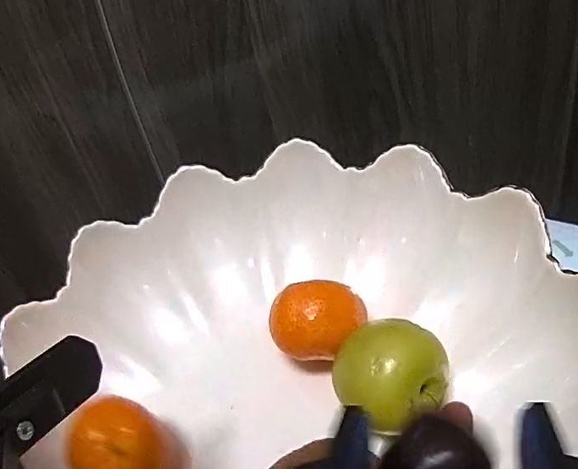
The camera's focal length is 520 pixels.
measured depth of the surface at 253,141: 459mm
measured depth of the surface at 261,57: 412mm
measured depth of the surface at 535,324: 199mm
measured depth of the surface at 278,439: 228mm
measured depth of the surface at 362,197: 265mm
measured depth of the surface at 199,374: 264mm
